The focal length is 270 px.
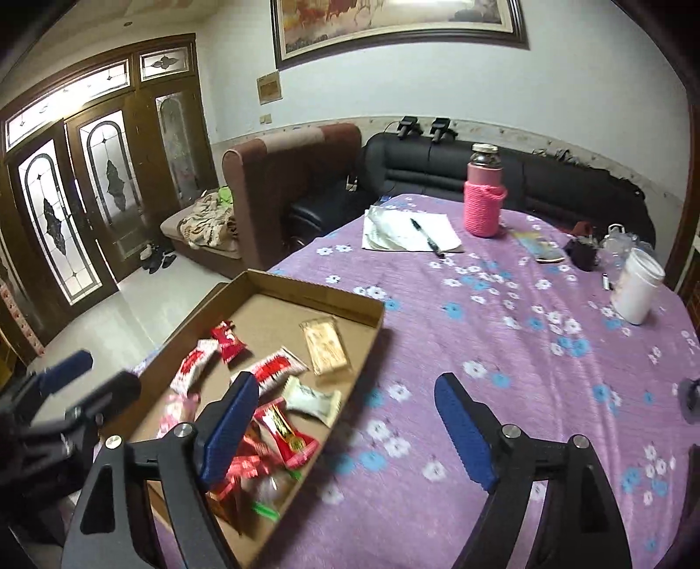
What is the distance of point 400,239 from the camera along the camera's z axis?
48.3 centimetres

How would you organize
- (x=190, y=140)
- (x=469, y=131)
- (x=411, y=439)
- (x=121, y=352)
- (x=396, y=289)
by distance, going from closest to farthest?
(x=411, y=439) < (x=396, y=289) < (x=469, y=131) < (x=121, y=352) < (x=190, y=140)

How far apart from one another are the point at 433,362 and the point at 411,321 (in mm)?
66

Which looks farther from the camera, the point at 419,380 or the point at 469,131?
the point at 469,131

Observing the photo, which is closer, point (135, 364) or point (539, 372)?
point (539, 372)

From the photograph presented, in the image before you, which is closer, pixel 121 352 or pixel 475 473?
pixel 475 473

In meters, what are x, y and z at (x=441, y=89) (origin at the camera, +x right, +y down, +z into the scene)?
(0.580, -1.289, 1.169)

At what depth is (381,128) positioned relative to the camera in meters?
1.558

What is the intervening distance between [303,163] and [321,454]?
4.835 feet

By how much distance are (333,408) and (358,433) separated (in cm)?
3.3

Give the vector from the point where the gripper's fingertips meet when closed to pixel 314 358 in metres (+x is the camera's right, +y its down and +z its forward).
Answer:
(-0.034, 0.023, 0.149)

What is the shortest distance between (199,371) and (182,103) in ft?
10.980

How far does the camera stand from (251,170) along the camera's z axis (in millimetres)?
1121

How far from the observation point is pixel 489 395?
0.764ft

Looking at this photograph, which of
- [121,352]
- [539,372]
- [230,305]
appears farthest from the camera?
[121,352]

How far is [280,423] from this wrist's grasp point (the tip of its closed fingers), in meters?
0.118

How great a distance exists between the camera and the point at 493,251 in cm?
44.0

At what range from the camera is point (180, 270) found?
2127 mm

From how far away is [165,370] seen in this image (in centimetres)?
25.4

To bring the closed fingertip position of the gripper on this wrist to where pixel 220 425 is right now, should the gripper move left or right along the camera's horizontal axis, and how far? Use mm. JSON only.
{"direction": "left", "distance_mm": 44}

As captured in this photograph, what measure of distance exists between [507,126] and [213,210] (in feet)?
7.135

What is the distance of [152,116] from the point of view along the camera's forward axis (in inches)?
69.71

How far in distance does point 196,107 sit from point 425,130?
263.6cm

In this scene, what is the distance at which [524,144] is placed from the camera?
1090 millimetres

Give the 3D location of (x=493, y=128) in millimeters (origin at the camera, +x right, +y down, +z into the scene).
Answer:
(862, -1015, 1147)

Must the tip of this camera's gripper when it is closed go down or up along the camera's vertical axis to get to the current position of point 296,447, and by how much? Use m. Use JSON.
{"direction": "down", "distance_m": 0.085}

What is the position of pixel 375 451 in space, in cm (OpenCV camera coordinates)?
(2.6, 13.0, 20.6)
